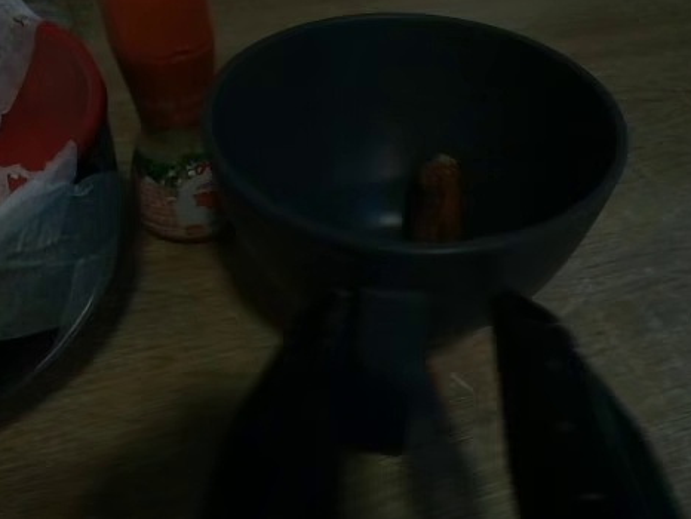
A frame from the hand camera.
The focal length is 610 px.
* **the small orange-capped bottle at (159, 61) depth from viewpoint (m):** 0.171
* **pixel (642, 472) distance to camera (m):** 0.068
* **measured depth of pixel (21, 108) (m):** 0.187
* **pixel (558, 301) distance from lens (m):** 0.185
* **camera depth of pixel (332, 347) (m):** 0.092
* **closer one (pixel (97, 218), pixel (202, 395)):** pixel (97, 218)
